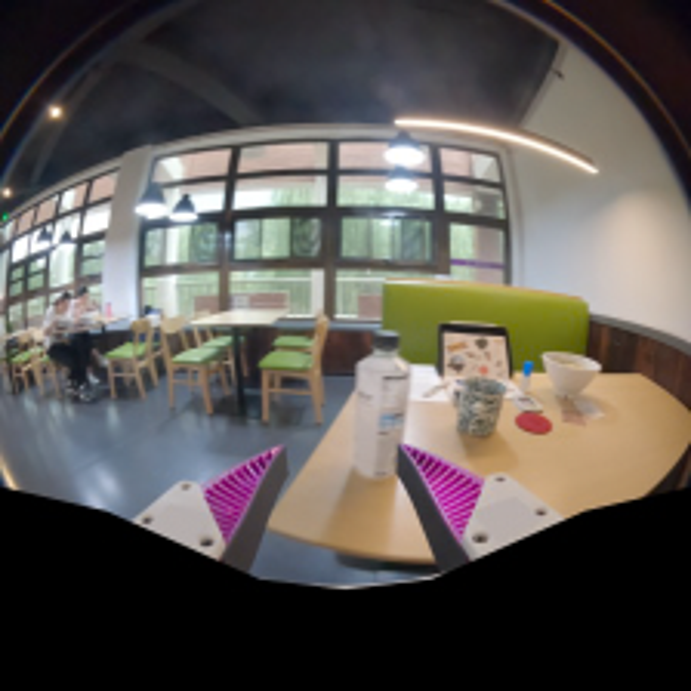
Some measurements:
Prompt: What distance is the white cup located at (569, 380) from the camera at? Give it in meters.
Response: 0.50

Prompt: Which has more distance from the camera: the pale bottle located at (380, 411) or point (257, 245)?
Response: point (257, 245)

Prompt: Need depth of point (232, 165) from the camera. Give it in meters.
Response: 2.70

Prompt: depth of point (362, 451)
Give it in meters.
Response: 0.34

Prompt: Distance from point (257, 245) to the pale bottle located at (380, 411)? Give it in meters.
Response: 3.21

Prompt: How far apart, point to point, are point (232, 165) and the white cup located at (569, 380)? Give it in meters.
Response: 3.88

